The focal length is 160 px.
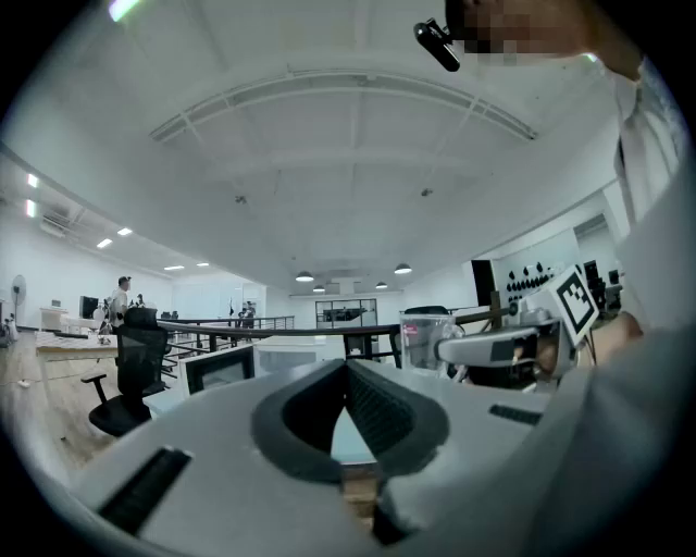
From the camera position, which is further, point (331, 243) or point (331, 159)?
point (331, 243)

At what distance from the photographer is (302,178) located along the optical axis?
2903mm

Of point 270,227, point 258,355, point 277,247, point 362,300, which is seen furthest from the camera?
point 362,300

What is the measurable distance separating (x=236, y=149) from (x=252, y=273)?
11.171ft

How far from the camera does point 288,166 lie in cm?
254.6

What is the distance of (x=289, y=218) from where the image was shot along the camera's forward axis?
4086 mm

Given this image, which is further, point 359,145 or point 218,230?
point 218,230

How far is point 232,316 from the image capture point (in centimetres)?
515.0

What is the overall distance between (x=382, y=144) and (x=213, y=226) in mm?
3554

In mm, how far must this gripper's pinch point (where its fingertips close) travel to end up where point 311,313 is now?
8793

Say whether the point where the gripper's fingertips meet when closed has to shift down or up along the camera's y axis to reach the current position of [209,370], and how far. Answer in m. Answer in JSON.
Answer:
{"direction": "down", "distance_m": 0.272}

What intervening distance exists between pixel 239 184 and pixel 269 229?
1.756 m

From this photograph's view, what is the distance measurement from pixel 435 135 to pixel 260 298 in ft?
22.707

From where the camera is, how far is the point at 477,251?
11.308 ft

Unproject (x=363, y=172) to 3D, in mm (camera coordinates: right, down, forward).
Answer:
(301, -2062, 2872)

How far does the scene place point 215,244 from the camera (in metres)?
2.878

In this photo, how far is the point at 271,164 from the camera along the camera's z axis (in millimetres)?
2425

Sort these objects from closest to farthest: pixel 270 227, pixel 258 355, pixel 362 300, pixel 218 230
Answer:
1. pixel 258 355
2. pixel 218 230
3. pixel 270 227
4. pixel 362 300

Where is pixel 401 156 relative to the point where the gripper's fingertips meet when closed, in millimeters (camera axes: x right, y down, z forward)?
(947, -2233, 2349)

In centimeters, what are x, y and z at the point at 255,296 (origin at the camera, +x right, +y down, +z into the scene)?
(-362.4, 72.3, 585.3)

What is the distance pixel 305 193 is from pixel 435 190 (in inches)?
117.10

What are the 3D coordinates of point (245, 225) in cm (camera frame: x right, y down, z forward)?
(-269.7, -136.8, 377.9)

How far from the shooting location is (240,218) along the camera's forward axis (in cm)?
353.7

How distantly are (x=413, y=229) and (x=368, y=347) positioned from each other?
454.3cm

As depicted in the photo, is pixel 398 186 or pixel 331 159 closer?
pixel 331 159

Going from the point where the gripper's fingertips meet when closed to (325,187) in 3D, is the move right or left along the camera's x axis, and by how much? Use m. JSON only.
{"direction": "left", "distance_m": 0.488}

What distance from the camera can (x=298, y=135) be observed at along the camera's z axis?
1977mm
